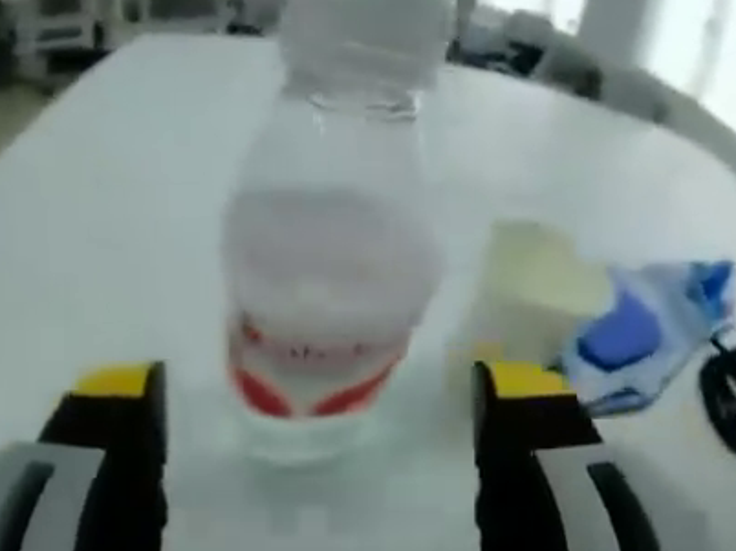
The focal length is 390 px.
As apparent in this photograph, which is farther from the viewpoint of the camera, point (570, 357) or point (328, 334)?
point (570, 357)

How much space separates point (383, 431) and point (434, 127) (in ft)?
1.336

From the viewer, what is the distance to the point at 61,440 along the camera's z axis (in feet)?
0.200

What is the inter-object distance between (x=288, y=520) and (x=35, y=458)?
11.1 cm

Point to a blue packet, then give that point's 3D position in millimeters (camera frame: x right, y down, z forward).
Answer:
(638, 334), at (211, 55, 248)

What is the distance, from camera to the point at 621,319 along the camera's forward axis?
256mm

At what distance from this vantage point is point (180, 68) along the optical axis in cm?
47.0

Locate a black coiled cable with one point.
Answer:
(733,398)

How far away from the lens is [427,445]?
7.01 inches

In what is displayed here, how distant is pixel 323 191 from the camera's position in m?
0.068

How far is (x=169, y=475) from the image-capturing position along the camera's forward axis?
0.136 metres

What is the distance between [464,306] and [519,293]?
102 mm

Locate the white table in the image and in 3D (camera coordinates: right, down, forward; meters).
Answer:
(43,251), at (-0.209, -0.005, 0.189)

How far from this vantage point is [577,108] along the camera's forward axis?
86.9cm

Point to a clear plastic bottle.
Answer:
[326,270]

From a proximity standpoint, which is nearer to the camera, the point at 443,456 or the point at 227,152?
the point at 443,456

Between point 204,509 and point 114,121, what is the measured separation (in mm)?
376

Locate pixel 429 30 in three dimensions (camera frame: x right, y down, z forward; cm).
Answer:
(1.2, -4.2, 5.8)

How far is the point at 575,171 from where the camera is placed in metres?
0.497

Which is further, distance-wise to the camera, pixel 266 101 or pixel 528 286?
pixel 266 101

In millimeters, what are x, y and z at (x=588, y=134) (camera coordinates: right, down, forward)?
(474, -266, 684)

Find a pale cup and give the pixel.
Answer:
(537,297)
